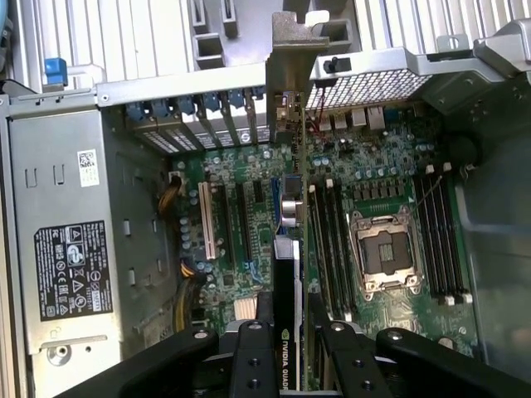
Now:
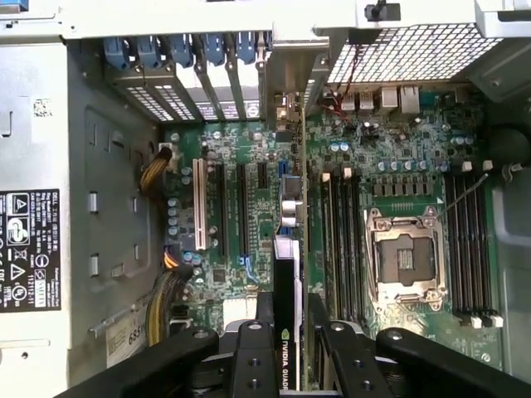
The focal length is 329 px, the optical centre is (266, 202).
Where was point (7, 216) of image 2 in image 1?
[67, 244]
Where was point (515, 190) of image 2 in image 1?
[472, 185]
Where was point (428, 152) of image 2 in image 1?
[397, 159]
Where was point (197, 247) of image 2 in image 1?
[208, 257]
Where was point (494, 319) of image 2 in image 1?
[464, 296]
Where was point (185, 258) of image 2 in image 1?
[198, 267]
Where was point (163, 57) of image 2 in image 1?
[171, 108]
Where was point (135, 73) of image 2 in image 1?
[150, 122]
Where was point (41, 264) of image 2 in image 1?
[95, 279]
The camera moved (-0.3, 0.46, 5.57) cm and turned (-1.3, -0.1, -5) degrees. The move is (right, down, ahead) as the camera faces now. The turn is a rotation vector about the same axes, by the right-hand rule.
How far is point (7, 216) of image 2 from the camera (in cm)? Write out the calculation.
In image 1: (67, 244)
Lens distortion: small
With the camera's turn undone = (67, 244) rotated by (1.3, 0.1, 5) degrees = (66, 219)
Parallax in x = 66 - 7 = 59 px
Pixels from centre = 66 - 266 = -200 px
Depth = (focal length × move right - pixels from centre × move ahead) / parallax = (329 × (-0.3) - (-200) × 5.57) / 59 = (-98.7 - (-1114)) / 59 = 1015.3 / 59 = 17.2 cm
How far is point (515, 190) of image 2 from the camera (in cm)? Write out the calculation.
In image 1: (472, 185)
Lens distortion: small
With the camera's turn undone = (472, 185) rotated by (1.3, 0.1, 5) degrees = (474, 196)
Parallax in x = 474 - 515 = -41 px
Pixels from centre = 474 - 266 = 208 px
Depth = (focal length × move right - pixels from centre × move ahead) / parallax = (329 × (-0.3) - 208 × 5.57) / (-41) = (-98.7 - 1158.56) / (-41) = -1257.26 / (-41) = 30.7 cm
